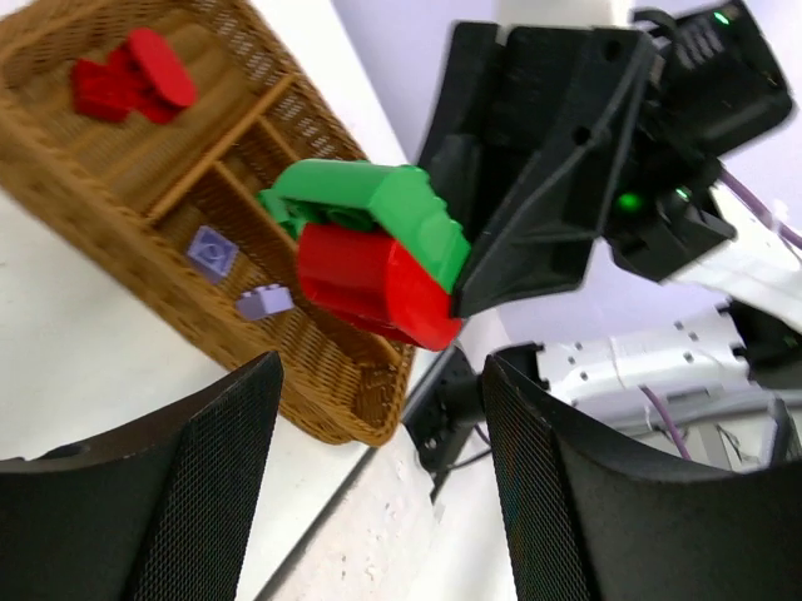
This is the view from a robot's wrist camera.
Prompt: In comparison to the wicker tray at (90, 187), how is the green lego at (357, 194) placed relative to the camera: closer or farther?
Response: Closer.

Prompt: From the wrist camera's view, toward which side should the wicker tray at (90, 187) be moved to get in line with the gripper?
Response: Right.

Prompt: So in this shot, is the green lego at (357, 194) right or left of the wicker tray at (90, 187)?
Response: Right.

